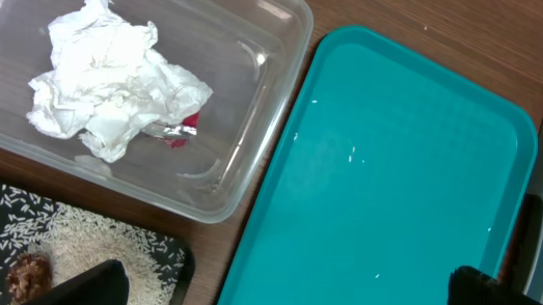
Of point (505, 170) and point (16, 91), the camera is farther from point (505, 170).
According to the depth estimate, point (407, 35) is 0.388 m from the camera.
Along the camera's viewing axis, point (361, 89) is 0.375 m out.
